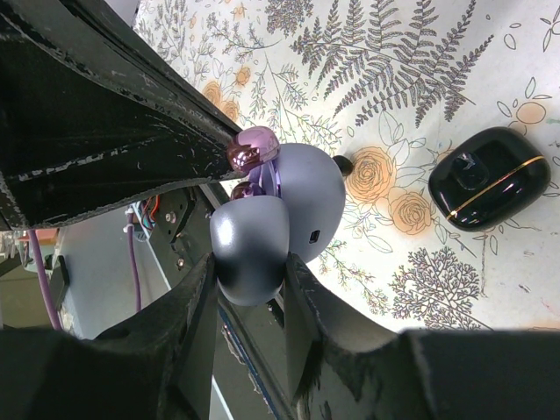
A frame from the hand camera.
**Using depth, how far is the cloth at pixel <374, 78> from the purple earbud at pixel <253, 150> (millimetres)?**
Around 180 millimeters.

**Width across the purple earbud at pixel <253, 150>, please. (in millimetres)**
Around 17 millimeters.

**What distance is the cloth from the camera at (millimetres)?**
Around 262 millimeters.

